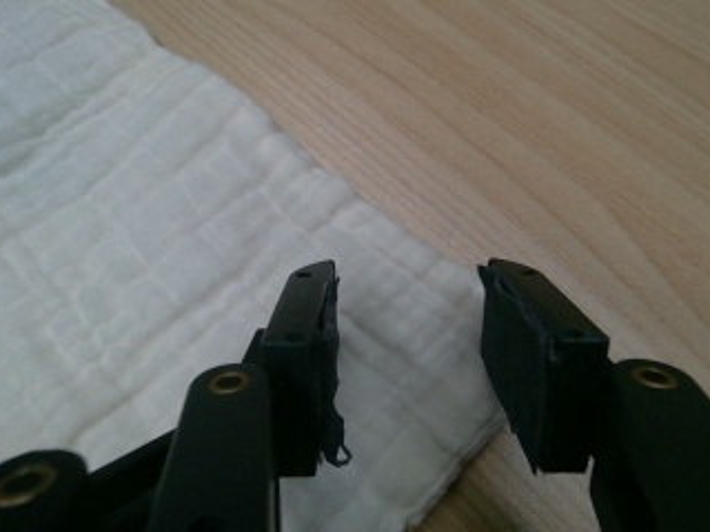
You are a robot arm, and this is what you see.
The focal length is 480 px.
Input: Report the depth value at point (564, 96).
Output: 14.4 cm
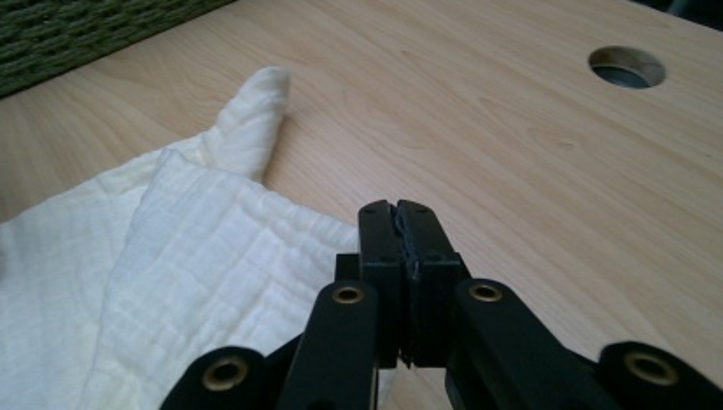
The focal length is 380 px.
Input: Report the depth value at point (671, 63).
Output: 26.6 cm
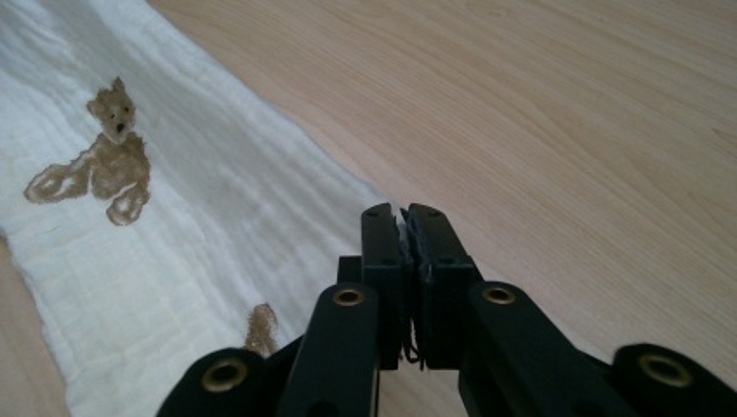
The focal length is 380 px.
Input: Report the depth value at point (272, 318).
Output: 15.0 cm
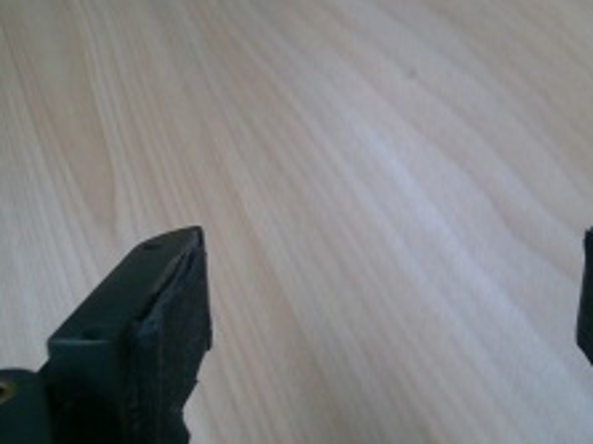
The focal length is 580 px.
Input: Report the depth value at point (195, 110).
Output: 20.1 cm
